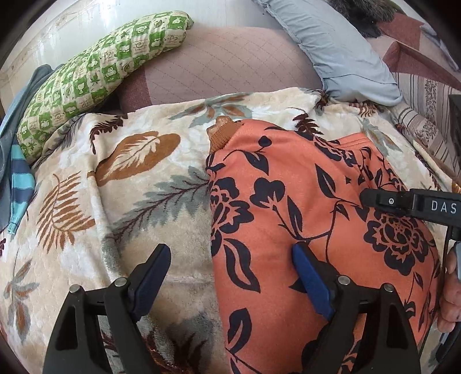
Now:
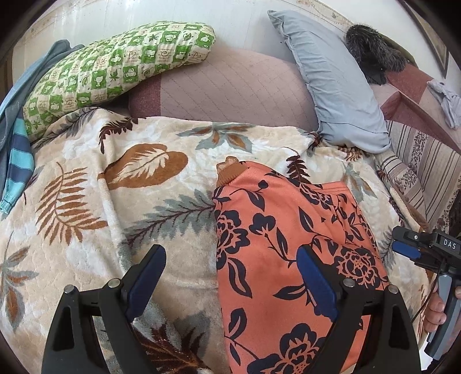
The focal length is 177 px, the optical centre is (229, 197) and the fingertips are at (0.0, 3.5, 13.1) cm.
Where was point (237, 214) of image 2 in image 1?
[233, 182]
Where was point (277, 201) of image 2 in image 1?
[285, 160]
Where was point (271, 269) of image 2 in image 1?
[284, 251]
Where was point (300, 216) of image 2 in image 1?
[319, 176]
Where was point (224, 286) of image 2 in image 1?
[220, 279]
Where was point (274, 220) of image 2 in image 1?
[283, 186]
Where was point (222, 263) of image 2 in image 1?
[216, 247]
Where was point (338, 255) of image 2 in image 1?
[373, 220]
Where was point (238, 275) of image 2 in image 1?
[240, 262]
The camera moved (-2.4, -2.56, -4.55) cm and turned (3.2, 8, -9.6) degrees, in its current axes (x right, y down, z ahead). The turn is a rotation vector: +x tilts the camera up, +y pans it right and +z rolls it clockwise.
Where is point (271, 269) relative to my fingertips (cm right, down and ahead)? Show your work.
In image 1: (284, 251)
Lens distortion: small
Corrected for the turn = (284, 251) rotated by (-3.2, -8, 9.6) degrees = (248, 267)
Parallax in x = 248 − 271 = -23 px
Pixels from centre = 248 − 229 = 19 px
Depth = (focal length × move right − pixels from centre × move ahead) ÷ parallax = (177 × (-2.4) − 19 × (-4.55)) ÷ (-23) = (-424.8 − (-86.45)) ÷ (-23) = -338.35 ÷ (-23) = 14.7 cm
Right of the camera ≈ 3.8 cm
Down from the camera ≈ 6.4 cm
Offset = (right, down, depth) − fingertips = (3.8, 6.4, 14.7) − (0.0, 3.5, 13.1) = (3.8, 2.9, 1.6) cm
Would the fingertips close on that exact spot? no
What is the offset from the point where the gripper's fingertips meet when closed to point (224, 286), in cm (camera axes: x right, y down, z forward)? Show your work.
In image 1: (220, 279)
Lens distortion: small
Corrected for the turn = (220, 279) rotated by (-3.2, -8, 9.6) degrees = (179, 288)
Parallax in x = 179 − 224 = -45 px
Pixels from centre = 179 − 229 = -50 px
Depth = (focal length × move right − pixels from centre × move ahead) ÷ parallax = (177 × (-2.4) − (-50) × (-4.55)) ÷ (-45) = (-424.8 − 227.5) ÷ (-45) = -652.3 ÷ (-45) = 14.5 cm
Right of the camera ≈ -0.5 cm
Down from the camera ≈ 8.0 cm
Offset = (right, down, depth) − fingertips = (-0.5, 8.0, 14.5) − (0.0, 3.5, 13.1) = (-0.5, 4.5, 1.4) cm
Would the fingertips close on that exact spot? no
